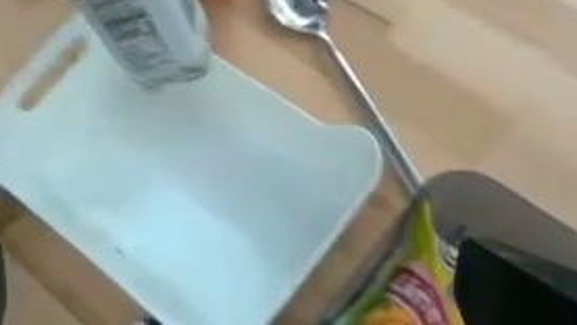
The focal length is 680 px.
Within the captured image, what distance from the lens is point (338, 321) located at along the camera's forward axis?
0.321m

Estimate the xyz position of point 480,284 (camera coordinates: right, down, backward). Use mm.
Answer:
(30, 20, -116)

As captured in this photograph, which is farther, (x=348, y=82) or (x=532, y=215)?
(x=348, y=82)

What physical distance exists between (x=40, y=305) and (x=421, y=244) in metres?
0.231

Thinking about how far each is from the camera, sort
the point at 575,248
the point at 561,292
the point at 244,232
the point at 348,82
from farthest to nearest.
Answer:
1. the point at 348,82
2. the point at 244,232
3. the point at 575,248
4. the point at 561,292

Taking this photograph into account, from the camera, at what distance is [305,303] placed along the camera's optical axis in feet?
1.312

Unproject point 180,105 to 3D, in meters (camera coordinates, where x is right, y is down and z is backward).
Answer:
(-0.072, -0.038, -0.443)

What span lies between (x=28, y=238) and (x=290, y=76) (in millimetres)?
201

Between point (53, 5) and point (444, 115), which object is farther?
point (53, 5)

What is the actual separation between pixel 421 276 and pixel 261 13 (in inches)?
9.03

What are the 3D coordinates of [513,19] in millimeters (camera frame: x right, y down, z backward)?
(141, -92, -462)

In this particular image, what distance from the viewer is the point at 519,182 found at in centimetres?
42.3

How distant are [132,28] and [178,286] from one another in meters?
0.163

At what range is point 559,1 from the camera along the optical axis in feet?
1.528

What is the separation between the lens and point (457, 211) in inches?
13.08

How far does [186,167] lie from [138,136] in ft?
0.131

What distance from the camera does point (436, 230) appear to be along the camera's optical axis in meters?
0.329

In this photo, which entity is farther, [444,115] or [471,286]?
[444,115]

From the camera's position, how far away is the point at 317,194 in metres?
0.418

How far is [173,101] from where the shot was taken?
0.444 m

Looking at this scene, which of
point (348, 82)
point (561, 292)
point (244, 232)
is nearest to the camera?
point (561, 292)

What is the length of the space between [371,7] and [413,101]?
7.4 cm

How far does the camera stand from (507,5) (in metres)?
0.466
